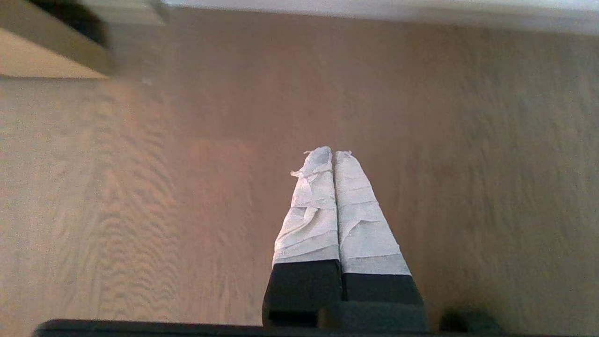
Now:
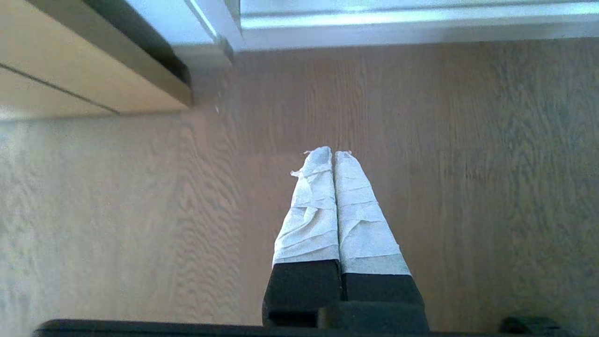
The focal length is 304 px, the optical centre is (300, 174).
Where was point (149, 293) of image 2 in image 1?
[67, 299]
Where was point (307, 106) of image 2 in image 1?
[258, 83]
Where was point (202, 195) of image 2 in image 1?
[130, 186]
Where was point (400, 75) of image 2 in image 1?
[366, 54]
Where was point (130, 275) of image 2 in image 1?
[40, 279]
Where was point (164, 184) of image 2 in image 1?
[80, 171]
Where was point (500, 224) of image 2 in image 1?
[452, 220]
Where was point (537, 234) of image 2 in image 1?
[485, 229]
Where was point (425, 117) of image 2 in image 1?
[389, 105]
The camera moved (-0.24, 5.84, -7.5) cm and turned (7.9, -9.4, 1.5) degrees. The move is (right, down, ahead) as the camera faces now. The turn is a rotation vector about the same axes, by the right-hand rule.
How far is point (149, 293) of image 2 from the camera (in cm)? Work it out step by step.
Match in image 1: (67, 299)
Lens distortion: small
With the camera's turn undone = (67, 299) rotated by (-7.9, 9.4, -1.5) degrees = (129, 340)
Shift in y = 340 - 293 = 47 px
Pixels from centre = 340 - 174 = 166 px
Depth = (focal length * move down - pixels from centre * move ahead) / shift = (304 * 5.84 - 166 * (-7.5)) / 47 = (1775.36 - (-1245)) / 47 = 3020.36 / 47 = 64.3 cm
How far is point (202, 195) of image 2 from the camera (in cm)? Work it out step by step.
Match in image 1: (130, 186)
Lens distortion: small
With the camera's turn undone = (130, 186) rotated by (-7.9, 9.4, -1.5) degrees = (189, 230)
Shift in y = 230 - 195 = 35 px
Pixels from centre = 230 - 174 = 56 px
Depth = (focal length * move down - pixels from centre * move ahead) / shift = (304 * 5.84 - 56 * (-7.5)) / 35 = (1775.36 - (-420)) / 35 = 2195.36 / 35 = 62.7 cm
